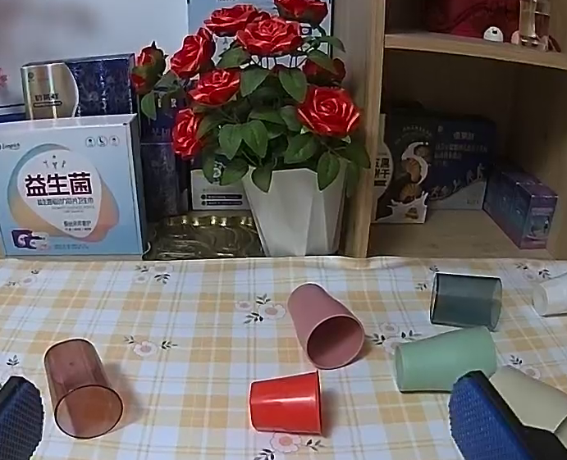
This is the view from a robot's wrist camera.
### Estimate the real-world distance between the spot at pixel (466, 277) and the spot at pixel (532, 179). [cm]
About 43.1 centimeters.

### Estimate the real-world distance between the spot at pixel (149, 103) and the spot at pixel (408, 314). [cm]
About 47.6 centimeters.

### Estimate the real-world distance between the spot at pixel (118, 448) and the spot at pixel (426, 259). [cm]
About 55.1 centimeters.

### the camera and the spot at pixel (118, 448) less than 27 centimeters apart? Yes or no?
No

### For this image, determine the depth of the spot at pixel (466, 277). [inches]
About 25.5 inches.

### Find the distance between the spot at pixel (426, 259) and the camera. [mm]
795 millimeters, roughly.

